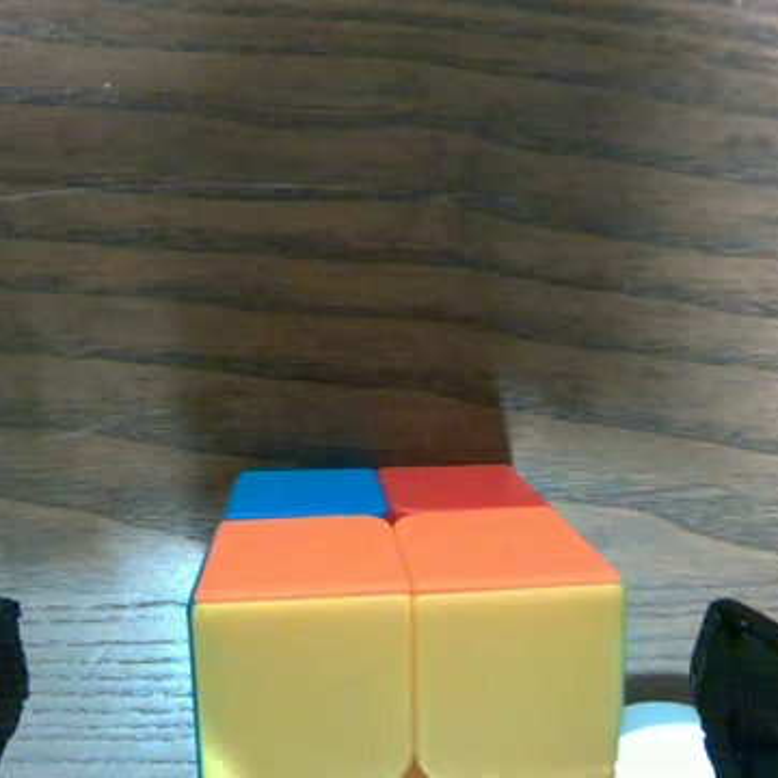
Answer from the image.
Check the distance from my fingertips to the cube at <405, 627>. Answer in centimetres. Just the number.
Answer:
2.0
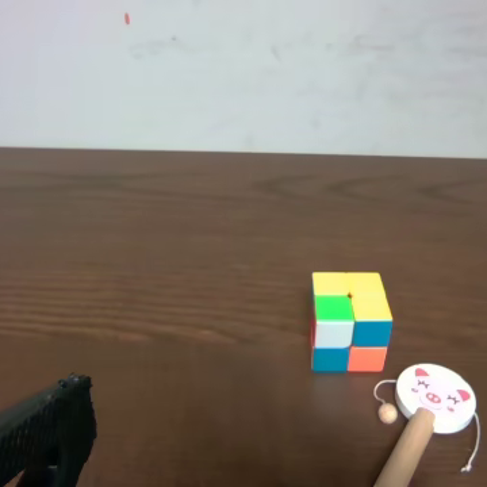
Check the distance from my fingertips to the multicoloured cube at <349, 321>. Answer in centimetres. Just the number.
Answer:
18.7
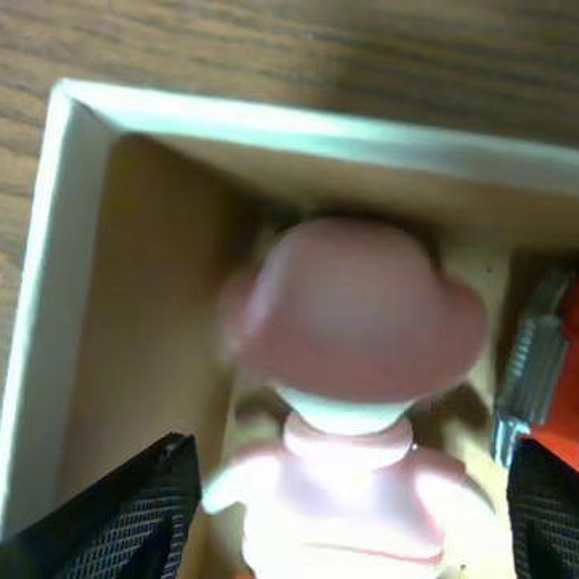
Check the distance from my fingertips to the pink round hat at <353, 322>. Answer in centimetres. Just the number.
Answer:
3.3
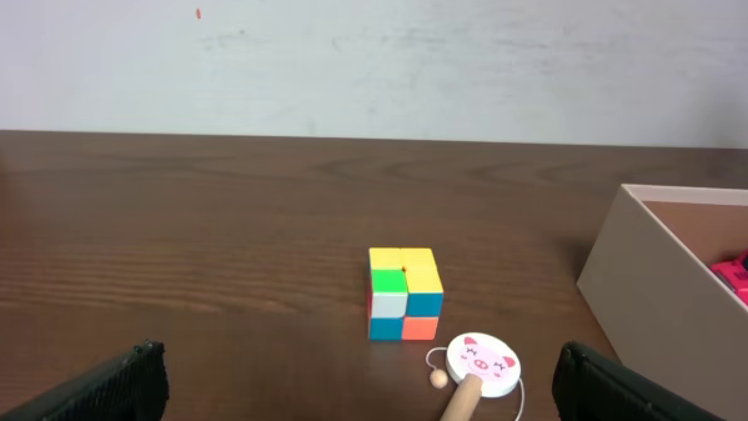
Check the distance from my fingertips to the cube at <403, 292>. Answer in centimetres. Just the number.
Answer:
18.7
